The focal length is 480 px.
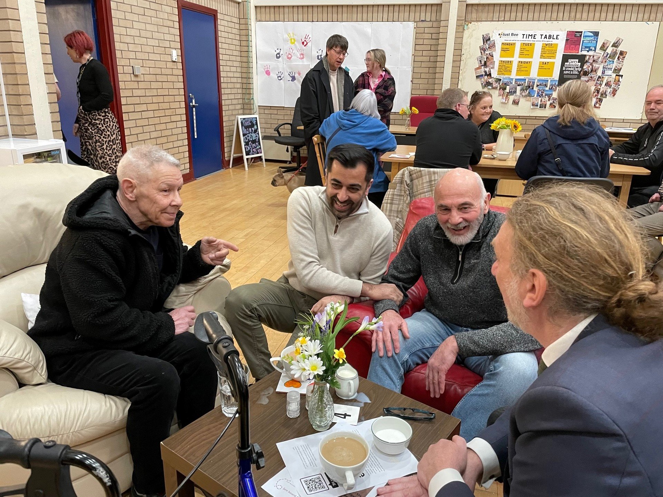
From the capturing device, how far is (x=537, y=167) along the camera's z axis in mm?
3465

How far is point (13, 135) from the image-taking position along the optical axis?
3.67 metres

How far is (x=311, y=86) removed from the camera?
4504 mm

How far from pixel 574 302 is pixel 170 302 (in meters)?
1.61

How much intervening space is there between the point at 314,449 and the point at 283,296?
984 millimetres

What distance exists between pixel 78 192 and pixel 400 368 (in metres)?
1.53

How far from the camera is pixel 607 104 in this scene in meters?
6.63

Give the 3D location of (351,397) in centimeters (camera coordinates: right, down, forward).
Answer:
(6, 47, 150)

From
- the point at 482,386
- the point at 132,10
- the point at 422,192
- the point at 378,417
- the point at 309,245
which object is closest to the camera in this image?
the point at 378,417

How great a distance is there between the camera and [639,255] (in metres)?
0.84

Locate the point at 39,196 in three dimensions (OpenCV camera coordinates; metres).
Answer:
(-1.16, -0.21, 1.91)

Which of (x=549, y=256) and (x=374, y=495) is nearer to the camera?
(x=549, y=256)

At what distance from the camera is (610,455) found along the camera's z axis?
689 millimetres

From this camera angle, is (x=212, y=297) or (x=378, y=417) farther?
(x=212, y=297)

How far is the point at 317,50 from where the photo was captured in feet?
23.7

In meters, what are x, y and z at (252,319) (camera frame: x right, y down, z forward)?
(-0.34, 0.31, 2.10)

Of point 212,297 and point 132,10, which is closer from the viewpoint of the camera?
point 212,297

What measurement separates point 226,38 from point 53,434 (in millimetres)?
6733

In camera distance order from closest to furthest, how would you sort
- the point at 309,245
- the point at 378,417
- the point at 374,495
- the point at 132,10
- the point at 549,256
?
the point at 549,256 < the point at 374,495 < the point at 378,417 < the point at 309,245 < the point at 132,10

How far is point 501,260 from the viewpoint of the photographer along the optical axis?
1.01 meters

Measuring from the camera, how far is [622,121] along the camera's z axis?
6.66m

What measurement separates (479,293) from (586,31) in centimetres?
614

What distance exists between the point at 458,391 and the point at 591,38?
21.2ft
